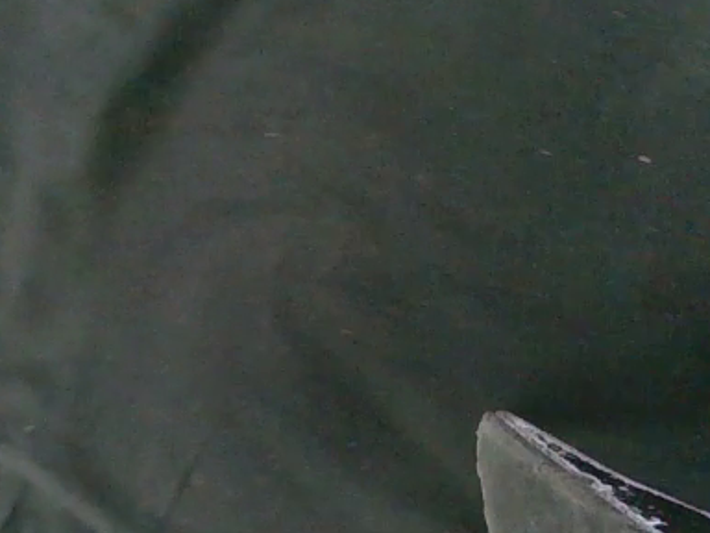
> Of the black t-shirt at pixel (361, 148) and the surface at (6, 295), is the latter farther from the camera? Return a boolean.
True
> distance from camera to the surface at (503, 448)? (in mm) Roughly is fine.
Roughly 137 millimetres.
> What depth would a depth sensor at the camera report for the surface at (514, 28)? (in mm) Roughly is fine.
Roughly 172 millimetres.
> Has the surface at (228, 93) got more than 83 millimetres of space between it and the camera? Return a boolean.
True
